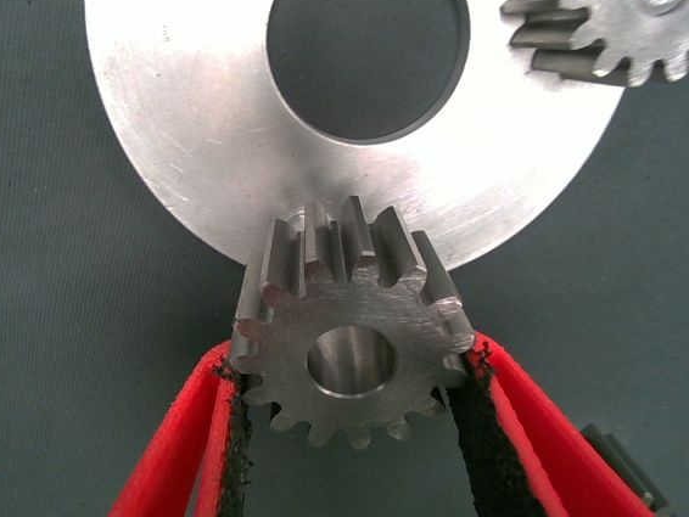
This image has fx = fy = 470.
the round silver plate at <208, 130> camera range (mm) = 119
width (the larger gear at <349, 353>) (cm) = 4
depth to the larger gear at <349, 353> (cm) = 9
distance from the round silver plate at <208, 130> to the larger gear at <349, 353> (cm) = 7
